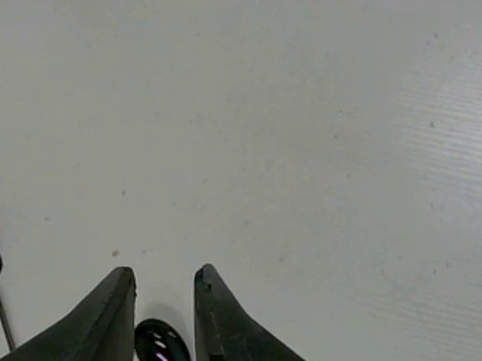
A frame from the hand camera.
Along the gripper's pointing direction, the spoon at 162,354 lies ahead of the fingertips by 9.5 cm.
